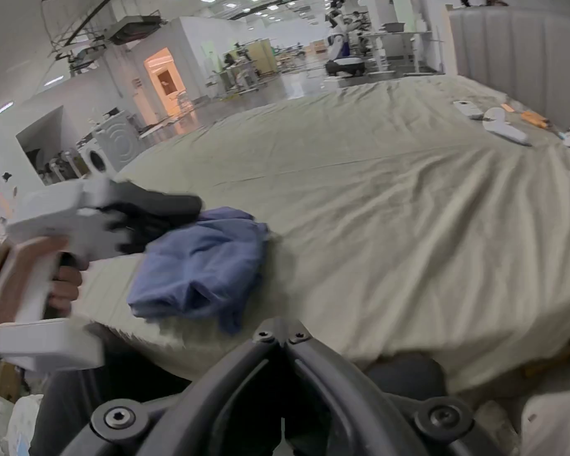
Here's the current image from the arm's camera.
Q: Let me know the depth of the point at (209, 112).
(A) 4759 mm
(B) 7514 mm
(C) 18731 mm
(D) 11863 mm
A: A
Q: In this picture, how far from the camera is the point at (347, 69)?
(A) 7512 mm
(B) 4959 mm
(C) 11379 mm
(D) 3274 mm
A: D
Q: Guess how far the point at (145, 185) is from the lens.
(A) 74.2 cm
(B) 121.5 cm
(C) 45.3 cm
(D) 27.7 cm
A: A
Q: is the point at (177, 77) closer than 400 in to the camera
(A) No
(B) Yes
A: B
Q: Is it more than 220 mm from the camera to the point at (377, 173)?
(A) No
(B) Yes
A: B
